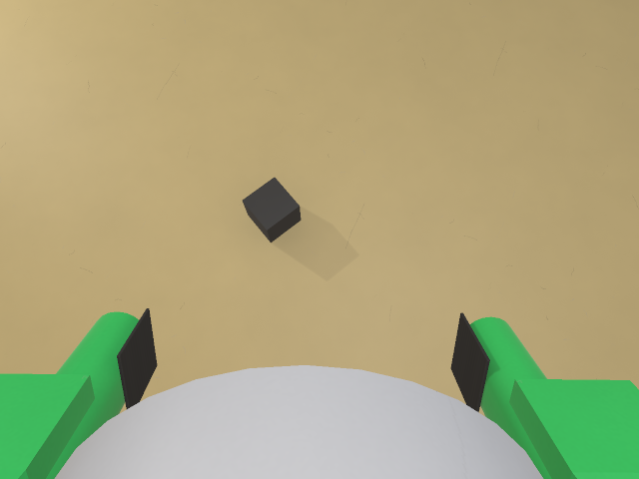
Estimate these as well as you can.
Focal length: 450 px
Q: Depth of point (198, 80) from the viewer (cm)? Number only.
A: 42.9
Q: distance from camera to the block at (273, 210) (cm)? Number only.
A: 35.4
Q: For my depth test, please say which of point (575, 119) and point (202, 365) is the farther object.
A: point (575, 119)
